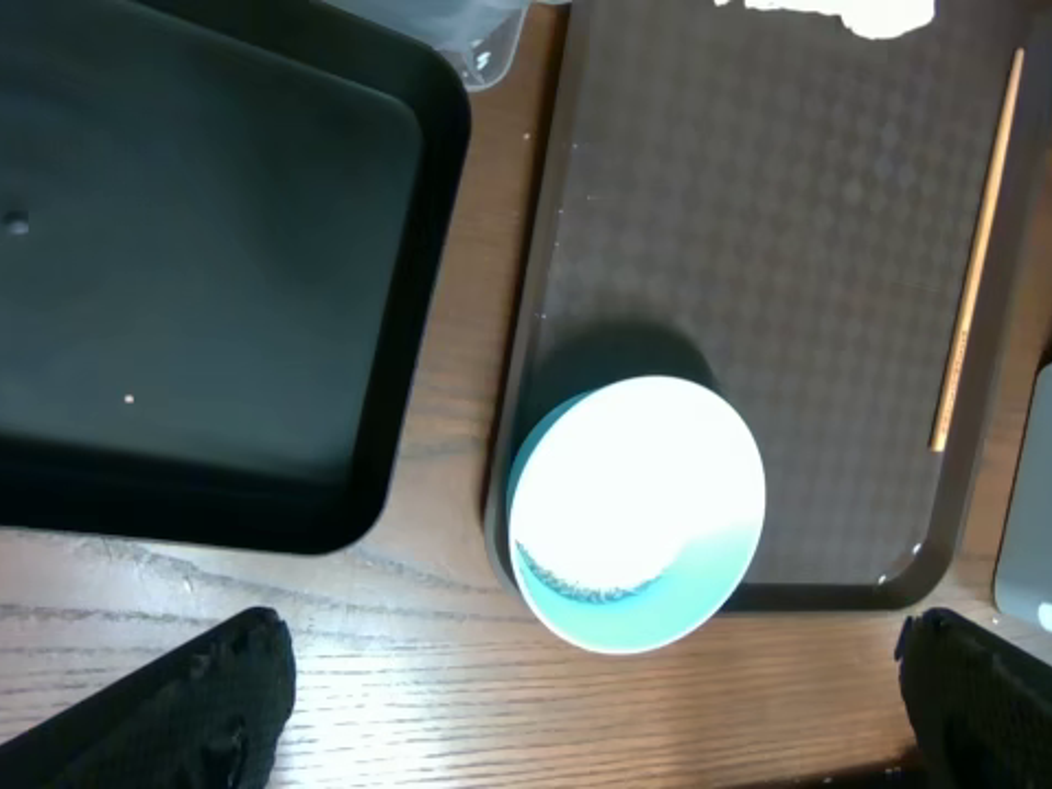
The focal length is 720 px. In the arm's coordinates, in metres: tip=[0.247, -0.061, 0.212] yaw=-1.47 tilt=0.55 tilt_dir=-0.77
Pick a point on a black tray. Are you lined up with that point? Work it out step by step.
Black tray: pixel (178, 161)
Where the gripper would land: (369, 421)
Error right in the picture ≈ -0.064 m
Error up in the picture ≈ 0.097 m
Picture right, in the arm's axes = (cos(yaw), sin(yaw)) = (cos(-1.47), sin(-1.47)) = (0.101, -0.995)
Picture up, in the arm's axes = (-sin(yaw), cos(yaw)) = (0.995, 0.101)
Move = error right · picture right + error up · picture up = -0.064 · (0.101, -0.995) + 0.097 · (0.995, 0.101) = (0.090, 0.073) m
Goal = tip + move = (0.247, -0.061) + (0.090, 0.073) = (0.337, 0.012) m
Length of the move = √(0.090² + 0.073²) = 0.116 m
Lined up (within 0.02 m)? 0.116 ≥ 0.02, so no
